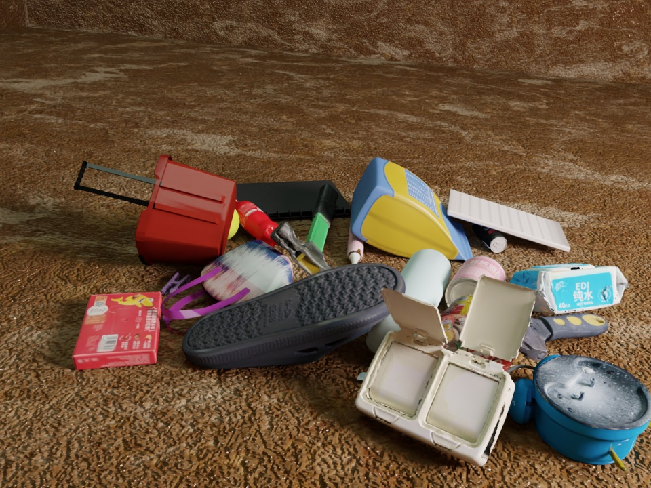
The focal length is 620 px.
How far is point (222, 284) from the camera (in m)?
0.78
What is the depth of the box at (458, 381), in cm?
61.3
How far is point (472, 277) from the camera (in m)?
0.82
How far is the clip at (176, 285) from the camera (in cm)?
86.4
